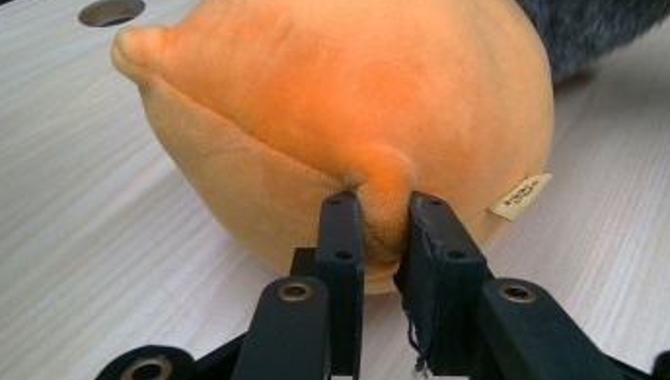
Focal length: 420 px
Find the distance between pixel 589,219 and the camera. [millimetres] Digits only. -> 189
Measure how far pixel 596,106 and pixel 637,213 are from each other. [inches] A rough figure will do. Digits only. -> 3
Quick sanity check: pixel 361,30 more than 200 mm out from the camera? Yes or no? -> no
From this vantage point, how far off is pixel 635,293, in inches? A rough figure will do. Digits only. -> 6
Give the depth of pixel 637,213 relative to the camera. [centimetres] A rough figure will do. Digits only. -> 19
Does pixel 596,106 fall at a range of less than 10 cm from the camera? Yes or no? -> no
